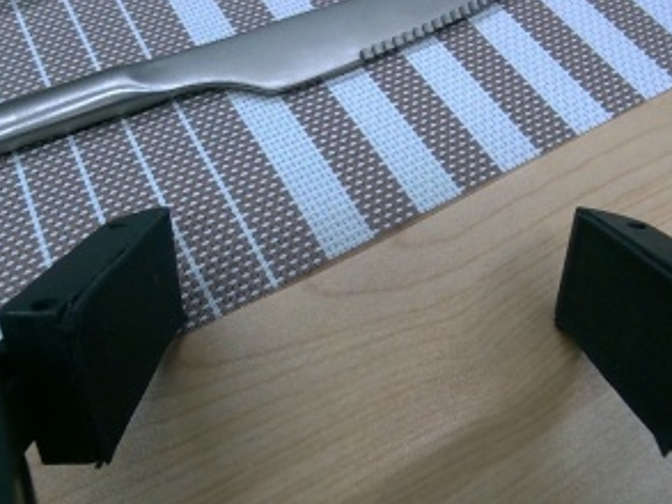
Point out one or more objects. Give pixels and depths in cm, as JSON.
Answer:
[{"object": "steel knife", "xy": [200, 74], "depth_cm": 12.1}]

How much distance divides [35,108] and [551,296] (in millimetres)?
122

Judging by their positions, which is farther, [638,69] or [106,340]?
[638,69]

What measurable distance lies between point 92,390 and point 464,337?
6.6 centimetres

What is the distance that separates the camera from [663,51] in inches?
5.16

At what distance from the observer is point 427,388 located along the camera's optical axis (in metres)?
0.094

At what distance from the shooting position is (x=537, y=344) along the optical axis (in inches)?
3.84

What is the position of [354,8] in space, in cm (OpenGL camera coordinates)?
(0.5, 6.4, -13.0)

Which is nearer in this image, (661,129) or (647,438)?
(647,438)

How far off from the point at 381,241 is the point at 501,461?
4.8 centimetres

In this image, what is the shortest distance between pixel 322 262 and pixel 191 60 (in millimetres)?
61

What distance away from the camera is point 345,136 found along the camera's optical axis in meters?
0.118

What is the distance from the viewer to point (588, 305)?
0.084m

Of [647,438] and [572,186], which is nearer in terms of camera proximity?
[647,438]

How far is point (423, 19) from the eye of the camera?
13.0cm

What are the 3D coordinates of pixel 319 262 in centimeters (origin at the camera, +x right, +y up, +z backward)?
(-0.3, -0.2, -10.5)

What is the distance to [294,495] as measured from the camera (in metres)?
0.086

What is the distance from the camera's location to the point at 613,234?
0.078 meters
